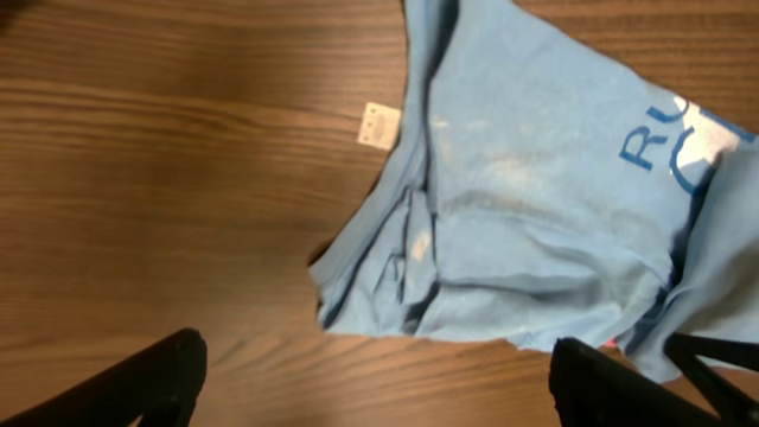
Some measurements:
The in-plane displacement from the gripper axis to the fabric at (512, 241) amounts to 9.8 cm right and 7.1 cm down.
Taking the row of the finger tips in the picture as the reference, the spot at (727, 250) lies above it.
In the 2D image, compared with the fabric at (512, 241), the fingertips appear lower.
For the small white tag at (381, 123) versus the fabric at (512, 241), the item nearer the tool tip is the small white tag.
